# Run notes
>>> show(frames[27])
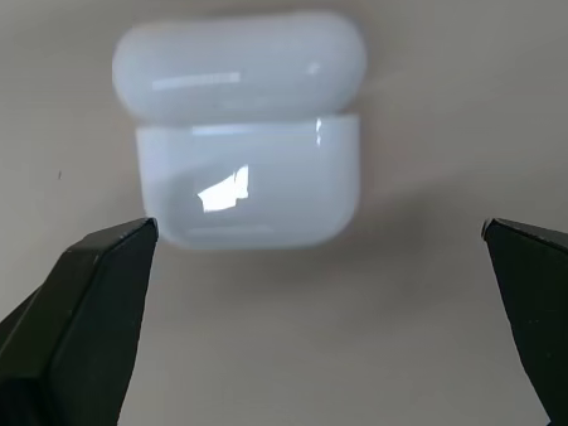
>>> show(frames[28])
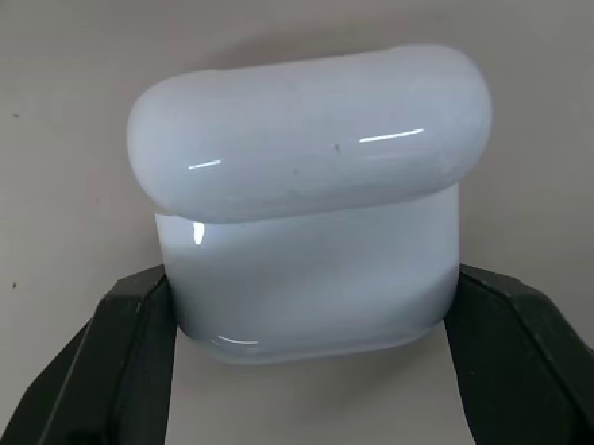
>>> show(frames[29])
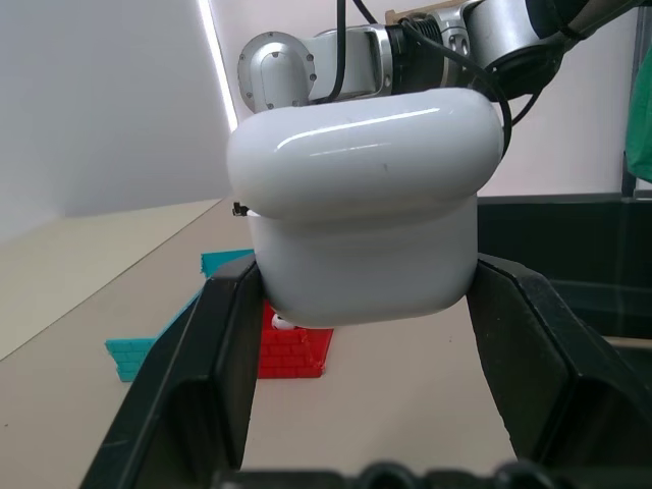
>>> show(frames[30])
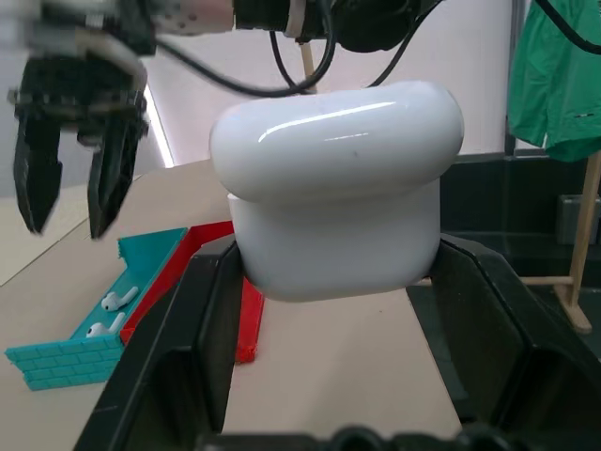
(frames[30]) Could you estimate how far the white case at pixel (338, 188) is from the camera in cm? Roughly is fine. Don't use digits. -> Seven centimetres
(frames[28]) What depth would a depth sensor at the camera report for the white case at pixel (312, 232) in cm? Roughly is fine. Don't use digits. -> Eight centimetres
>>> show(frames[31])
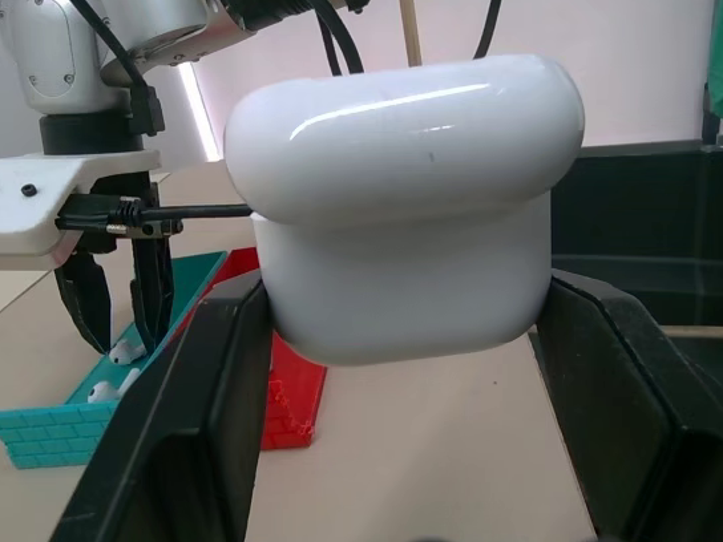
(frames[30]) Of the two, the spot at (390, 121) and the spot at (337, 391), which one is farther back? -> The spot at (337, 391)
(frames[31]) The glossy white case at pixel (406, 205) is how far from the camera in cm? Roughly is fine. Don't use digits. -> Seven centimetres
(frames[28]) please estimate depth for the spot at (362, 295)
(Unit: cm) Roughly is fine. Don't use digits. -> Nine centimetres
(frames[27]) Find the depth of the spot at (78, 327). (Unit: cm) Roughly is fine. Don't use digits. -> Six centimetres
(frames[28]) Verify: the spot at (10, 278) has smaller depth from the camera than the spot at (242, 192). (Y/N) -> N
